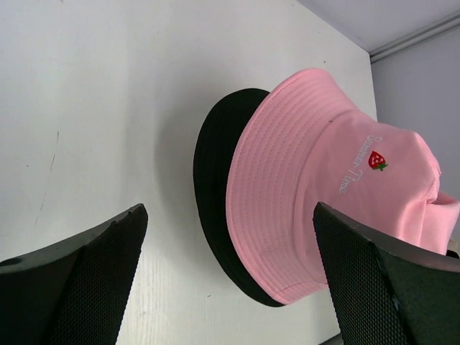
**Question:** The pink hat seen at [338, 180] is the target. Which way does the black hat seen at [216, 173] have to move in the image to reach it, right or left?
A. right
B. left
**Answer:** A

**Question:** If the gripper were moved 19 cm forward, would its fingertips pass beyond the black hat seen at [216, 173]?
A. No
B. Yes
**Answer:** B

**Question:** would the gripper's fingertips end up beyond the pink hat seen at [338, 180] after going 10 cm forward?
A. No
B. Yes
**Answer:** B

